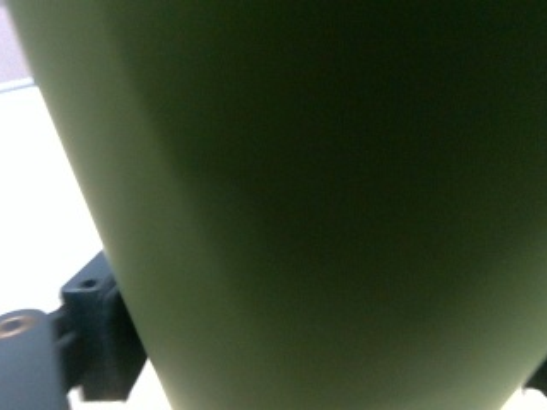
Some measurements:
Question: which of point 541,381 and point 31,120 does the camera see from farther away
Answer: Point 31,120

Question: Depth reading at point 53,180?
Answer: ~260 millimeters

Question: distance point 31,120 and point 64,318
Answer: ~337 millimeters

Question: Along the viewing direction, how far away is point 65,216?
Answer: ~228 millimeters

